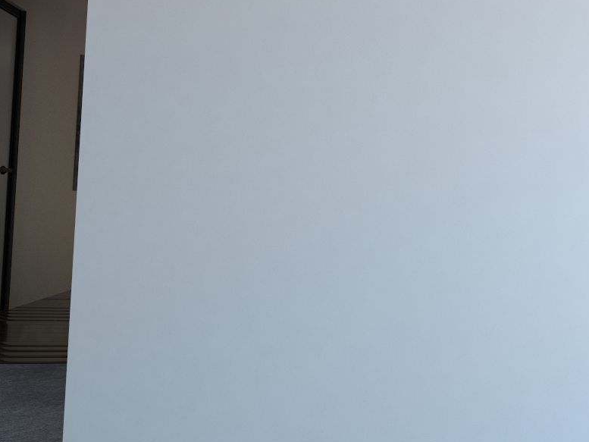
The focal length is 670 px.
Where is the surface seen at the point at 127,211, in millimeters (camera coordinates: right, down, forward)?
(-455, -27, 1926)

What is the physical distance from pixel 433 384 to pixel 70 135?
4.72 meters

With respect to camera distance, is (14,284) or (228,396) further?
(14,284)

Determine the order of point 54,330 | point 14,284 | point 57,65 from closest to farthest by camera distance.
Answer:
point 54,330 → point 14,284 → point 57,65

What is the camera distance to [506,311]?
1878mm

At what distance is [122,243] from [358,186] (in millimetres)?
672

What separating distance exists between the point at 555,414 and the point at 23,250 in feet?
14.0

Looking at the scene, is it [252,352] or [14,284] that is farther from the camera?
[14,284]

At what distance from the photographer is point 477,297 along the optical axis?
188 centimetres

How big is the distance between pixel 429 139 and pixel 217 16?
69 cm

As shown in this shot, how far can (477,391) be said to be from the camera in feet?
6.19

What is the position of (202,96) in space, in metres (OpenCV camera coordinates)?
(-0.25, -0.35, 1.91)

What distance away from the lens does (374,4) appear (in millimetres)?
1878

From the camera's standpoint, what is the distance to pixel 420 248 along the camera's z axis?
1.89 meters

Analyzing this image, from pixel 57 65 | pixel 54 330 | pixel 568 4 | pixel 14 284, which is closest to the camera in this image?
pixel 568 4

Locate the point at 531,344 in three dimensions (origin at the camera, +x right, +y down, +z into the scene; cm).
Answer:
(68, 36, 188)

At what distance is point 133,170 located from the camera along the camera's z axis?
75.7 inches

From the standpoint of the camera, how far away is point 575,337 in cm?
187

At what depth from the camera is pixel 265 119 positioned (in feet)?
6.24

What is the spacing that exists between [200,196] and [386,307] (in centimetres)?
61

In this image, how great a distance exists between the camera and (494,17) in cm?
186

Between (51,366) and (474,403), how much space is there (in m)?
2.24

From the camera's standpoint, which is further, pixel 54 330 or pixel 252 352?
pixel 54 330
